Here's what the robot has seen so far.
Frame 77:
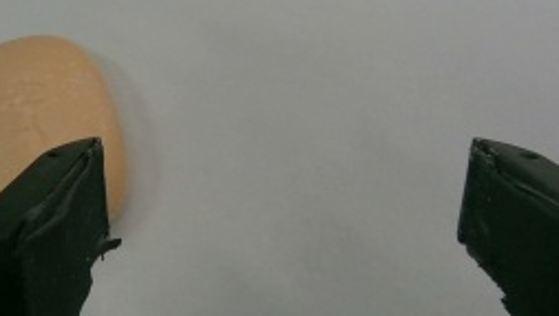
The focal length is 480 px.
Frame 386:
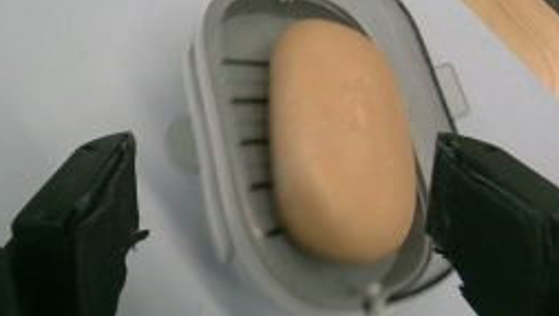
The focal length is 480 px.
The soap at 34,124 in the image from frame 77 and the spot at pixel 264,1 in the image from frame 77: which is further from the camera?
spot at pixel 264,1 in the image from frame 77
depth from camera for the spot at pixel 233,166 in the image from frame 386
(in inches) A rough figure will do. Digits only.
6
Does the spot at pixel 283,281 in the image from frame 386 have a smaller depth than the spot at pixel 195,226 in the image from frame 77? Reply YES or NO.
YES
